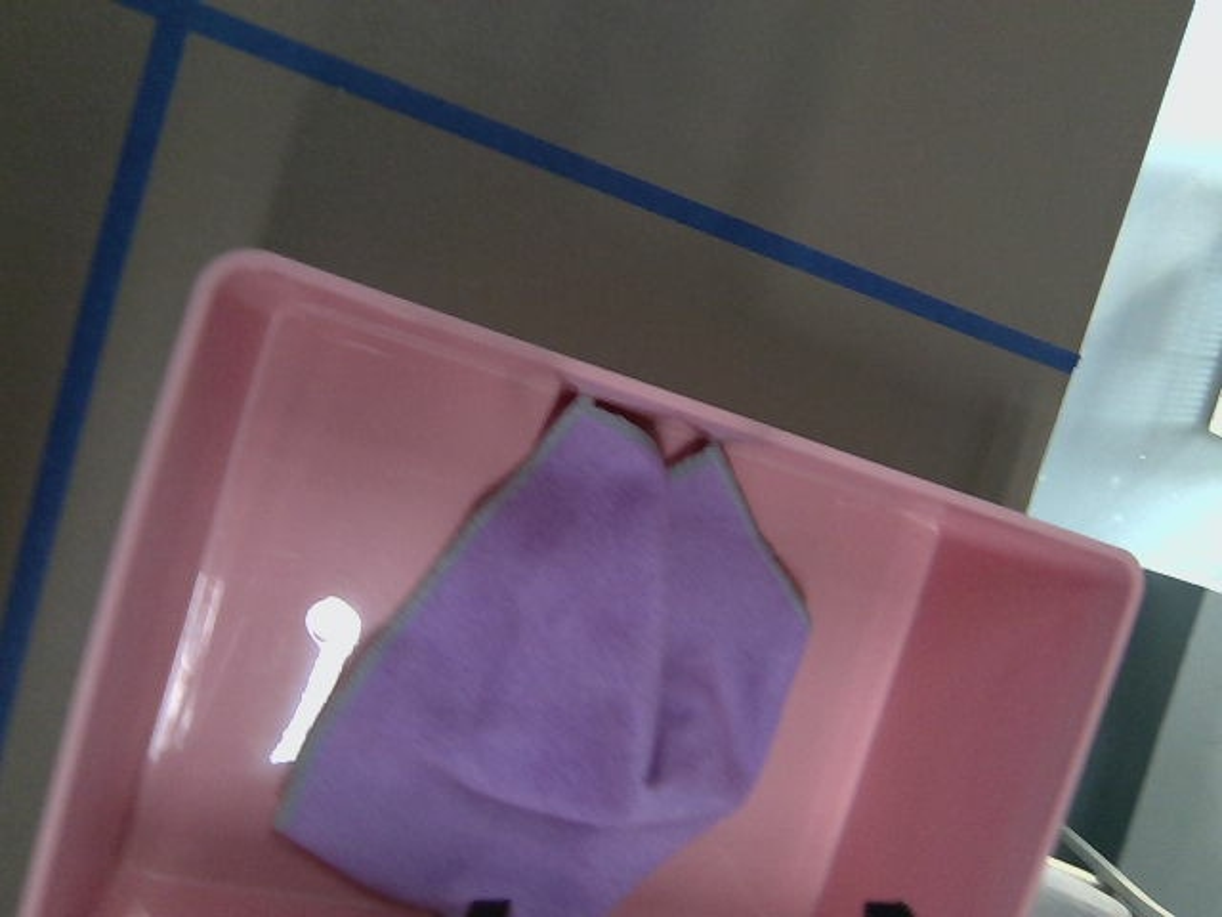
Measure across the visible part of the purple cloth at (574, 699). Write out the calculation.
Real size ≈ 16.7 cm
Opposite edges: (424, 580), (724, 817)
Apparent size = √((724 - 424)² + (817 - 580)²) = 382 px
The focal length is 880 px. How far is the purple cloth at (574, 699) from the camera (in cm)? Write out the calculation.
Distance from the camera = focal length × real size / apparent size = 880 × 16.7 / 382 = 38.5 cm
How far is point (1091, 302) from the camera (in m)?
0.416
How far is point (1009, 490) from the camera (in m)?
0.419
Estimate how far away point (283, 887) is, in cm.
34.5
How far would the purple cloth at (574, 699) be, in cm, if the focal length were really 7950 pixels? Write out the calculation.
Distance from the camera = focal length × real size / apparent size = 7950 × 16.7 / 382 = 347.6 cm
